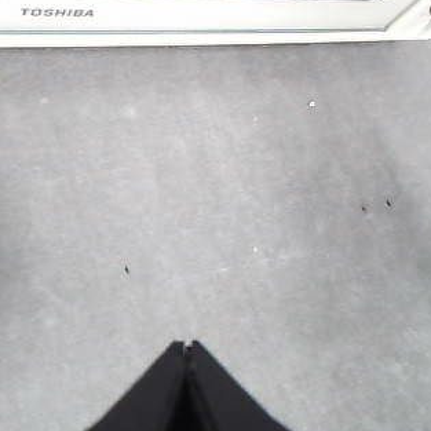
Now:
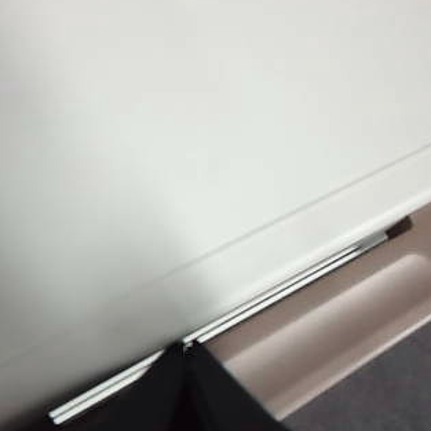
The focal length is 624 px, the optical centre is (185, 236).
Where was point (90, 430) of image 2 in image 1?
on the gripper
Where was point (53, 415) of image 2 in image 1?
out of view
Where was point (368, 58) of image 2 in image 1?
out of view
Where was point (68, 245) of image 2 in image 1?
out of view
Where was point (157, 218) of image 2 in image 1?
out of view
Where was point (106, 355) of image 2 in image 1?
out of view
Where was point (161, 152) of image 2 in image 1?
out of view
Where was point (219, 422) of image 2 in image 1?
on the gripper
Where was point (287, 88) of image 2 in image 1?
out of view
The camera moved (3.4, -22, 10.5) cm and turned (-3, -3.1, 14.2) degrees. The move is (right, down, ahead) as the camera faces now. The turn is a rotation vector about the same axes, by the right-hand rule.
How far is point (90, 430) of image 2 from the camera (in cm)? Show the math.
Match in image 1: it moves with the camera, so can't triangulate
Estimated depth ≈ 9.2 cm
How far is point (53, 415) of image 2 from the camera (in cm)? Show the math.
Match in image 1: out of view, so can't triangulate
Estimated depth ≈ 12.6 cm
